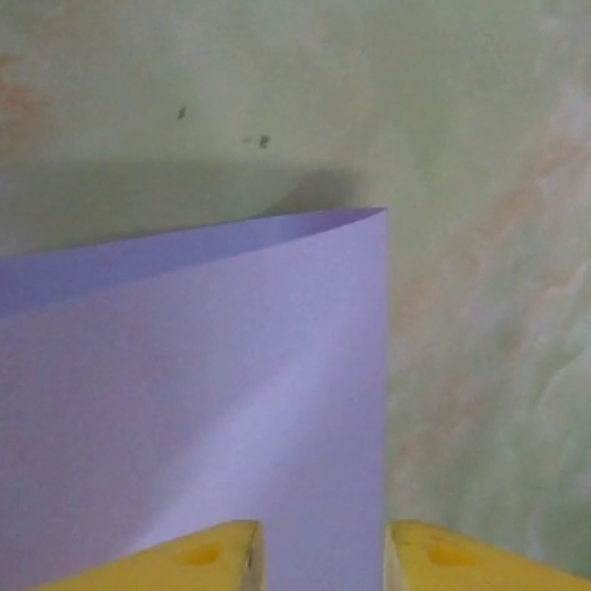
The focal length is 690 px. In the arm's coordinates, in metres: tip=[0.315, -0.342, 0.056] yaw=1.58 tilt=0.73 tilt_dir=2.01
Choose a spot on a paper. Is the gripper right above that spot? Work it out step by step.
Paper: at (30, 419)
Spot straight below the gripper: (188, 420)
Error right in the picture ≈ -0.027 m
Error up in the picture ≈ 0.007 m
Picture right, in the arm's axes = (cos(yaw), sin(yaw)) = (cos(1.58), sin(1.58)) = (-0.009, 1.000)
Picture up, in the arm's axes = (-sin(yaw), cos(yaw)) = (-1.000, -0.009)
Move = error right * picture right + error up * picture up = -0.027 * (-0.009, 1.000) + 0.007 * (-1.000, -0.009) = (-0.007, -0.027) m
New position = tip + move = (0.315, -0.342) + (-0.007, -0.027) = (0.308, -0.369) m
Distance to move = sqrt((-0.007)^2 + (-0.027)^2) = 0.028 m
Lined up (within 0.02 m)? 0.028 >= 0.02, so no
